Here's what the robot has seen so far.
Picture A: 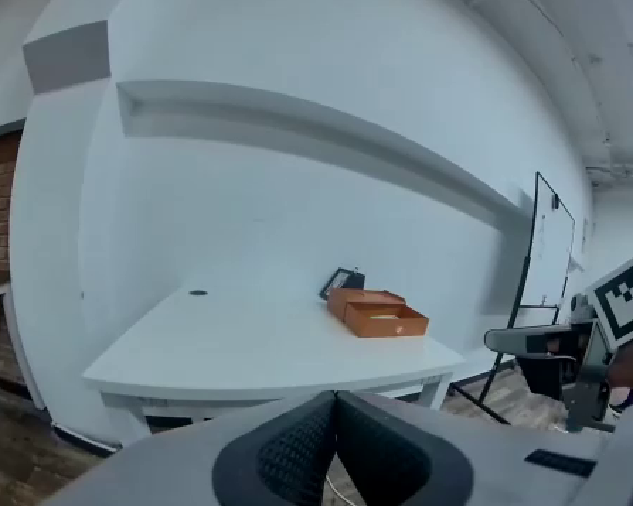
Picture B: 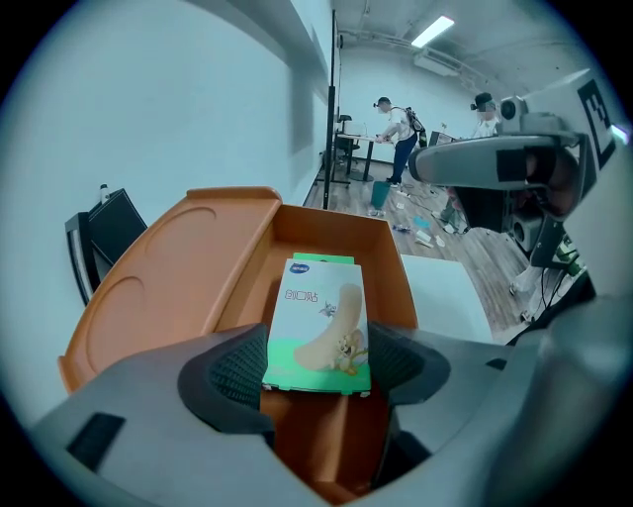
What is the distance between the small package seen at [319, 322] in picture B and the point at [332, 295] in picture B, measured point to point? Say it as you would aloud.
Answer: two centimetres
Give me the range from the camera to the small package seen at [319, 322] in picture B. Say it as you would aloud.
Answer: ten centimetres
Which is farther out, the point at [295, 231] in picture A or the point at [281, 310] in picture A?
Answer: the point at [295, 231] in picture A
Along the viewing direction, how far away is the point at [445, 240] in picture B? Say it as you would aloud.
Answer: one hundred sixty-four centimetres
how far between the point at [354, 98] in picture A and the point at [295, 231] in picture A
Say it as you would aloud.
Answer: sixty-one centimetres
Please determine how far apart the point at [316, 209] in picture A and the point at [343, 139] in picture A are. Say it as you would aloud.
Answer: thirty-seven centimetres
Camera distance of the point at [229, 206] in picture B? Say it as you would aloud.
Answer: fifteen centimetres
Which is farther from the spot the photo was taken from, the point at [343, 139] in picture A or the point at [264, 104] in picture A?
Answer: the point at [343, 139] in picture A
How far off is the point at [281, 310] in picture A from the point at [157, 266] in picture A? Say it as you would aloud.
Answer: fifty-six centimetres
